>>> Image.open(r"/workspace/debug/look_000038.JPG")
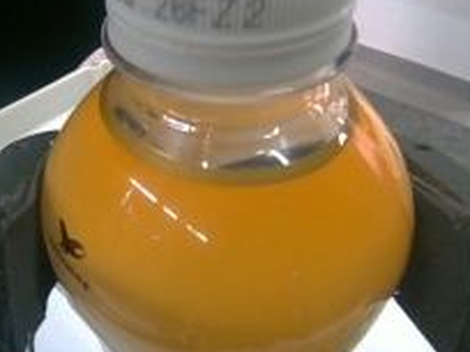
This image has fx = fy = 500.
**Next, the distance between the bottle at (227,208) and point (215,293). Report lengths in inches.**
0.4 inches

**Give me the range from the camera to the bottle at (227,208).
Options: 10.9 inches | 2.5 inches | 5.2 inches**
2.5 inches

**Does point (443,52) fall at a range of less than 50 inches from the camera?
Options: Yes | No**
No

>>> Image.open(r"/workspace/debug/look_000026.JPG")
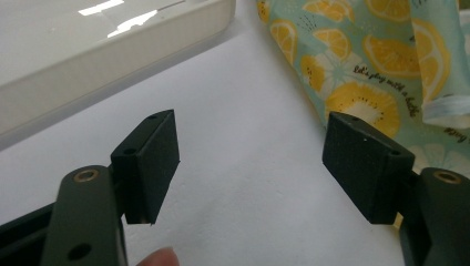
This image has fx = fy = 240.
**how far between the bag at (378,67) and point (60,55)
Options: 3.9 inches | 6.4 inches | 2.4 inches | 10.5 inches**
10.5 inches

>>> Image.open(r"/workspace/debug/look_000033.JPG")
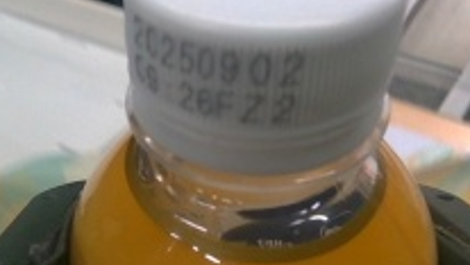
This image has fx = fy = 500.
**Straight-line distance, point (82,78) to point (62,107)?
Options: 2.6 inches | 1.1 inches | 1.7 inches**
1.7 inches

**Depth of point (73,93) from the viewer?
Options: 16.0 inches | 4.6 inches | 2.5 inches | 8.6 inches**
16.0 inches

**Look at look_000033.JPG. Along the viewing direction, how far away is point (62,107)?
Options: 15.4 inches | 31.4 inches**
15.4 inches

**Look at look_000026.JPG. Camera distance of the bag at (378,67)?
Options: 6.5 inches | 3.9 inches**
6.5 inches

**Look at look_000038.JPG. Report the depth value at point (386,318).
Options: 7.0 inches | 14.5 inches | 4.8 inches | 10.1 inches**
14.5 inches

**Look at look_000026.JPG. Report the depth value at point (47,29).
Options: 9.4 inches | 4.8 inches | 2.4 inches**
9.4 inches

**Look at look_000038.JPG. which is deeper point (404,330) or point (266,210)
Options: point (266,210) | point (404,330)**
point (404,330)

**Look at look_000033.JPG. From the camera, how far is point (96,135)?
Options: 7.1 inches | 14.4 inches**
14.4 inches

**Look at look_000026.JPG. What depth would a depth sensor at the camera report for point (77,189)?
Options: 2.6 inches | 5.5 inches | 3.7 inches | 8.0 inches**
2.6 inches

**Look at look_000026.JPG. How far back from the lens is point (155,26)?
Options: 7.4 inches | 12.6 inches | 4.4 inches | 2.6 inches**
7.4 inches

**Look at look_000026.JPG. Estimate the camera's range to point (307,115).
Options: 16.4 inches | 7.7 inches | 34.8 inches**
7.7 inches

